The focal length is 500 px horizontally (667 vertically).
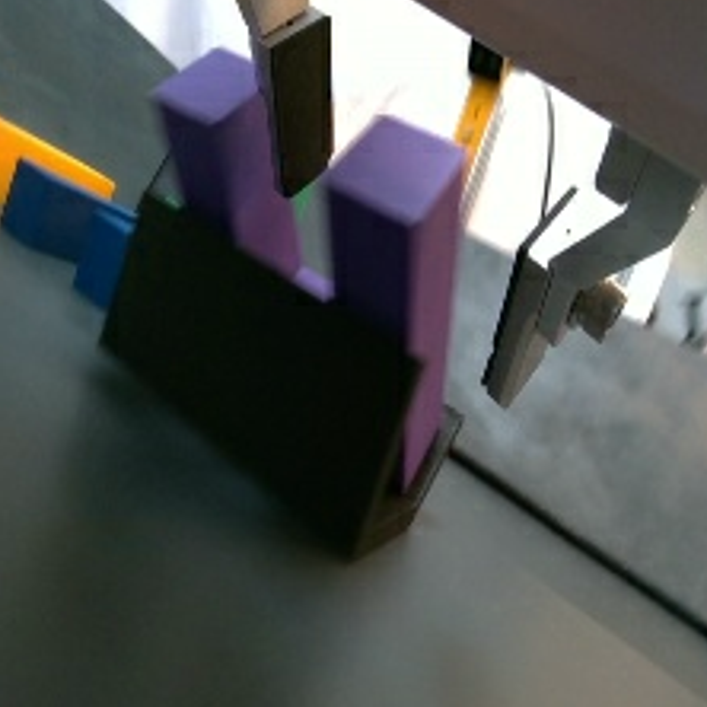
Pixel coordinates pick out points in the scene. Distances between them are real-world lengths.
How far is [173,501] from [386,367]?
0.063 m

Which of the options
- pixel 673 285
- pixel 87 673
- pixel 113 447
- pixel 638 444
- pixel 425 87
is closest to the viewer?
pixel 87 673

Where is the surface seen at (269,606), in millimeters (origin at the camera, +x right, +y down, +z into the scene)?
(-18, 41, 107)

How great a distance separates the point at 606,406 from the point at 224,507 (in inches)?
13.46

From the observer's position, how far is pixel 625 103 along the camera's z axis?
0.065 m

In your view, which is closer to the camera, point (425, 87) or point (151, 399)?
point (151, 399)

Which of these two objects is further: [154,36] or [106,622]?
[154,36]

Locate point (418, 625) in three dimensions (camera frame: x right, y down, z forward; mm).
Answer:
(18, 55, 132)

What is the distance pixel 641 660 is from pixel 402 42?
0.596 meters

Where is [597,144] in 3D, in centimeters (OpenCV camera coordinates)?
(27.6, -17.7, 55.8)

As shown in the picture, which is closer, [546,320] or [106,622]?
[106,622]

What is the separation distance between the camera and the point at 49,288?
0.725 feet

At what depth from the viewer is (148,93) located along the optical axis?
57.4cm

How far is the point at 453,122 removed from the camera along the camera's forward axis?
0.623 m

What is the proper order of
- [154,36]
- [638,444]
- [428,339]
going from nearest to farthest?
[428,339] < [638,444] < [154,36]

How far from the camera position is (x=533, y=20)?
0.068m

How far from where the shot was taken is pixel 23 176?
0.268 meters

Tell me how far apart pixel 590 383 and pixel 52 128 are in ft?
1.613

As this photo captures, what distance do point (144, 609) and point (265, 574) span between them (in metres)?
0.034

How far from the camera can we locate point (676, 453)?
360mm

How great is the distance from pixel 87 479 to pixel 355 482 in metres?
0.069

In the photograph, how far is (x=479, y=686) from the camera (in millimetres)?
121

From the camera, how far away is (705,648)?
0.272 meters
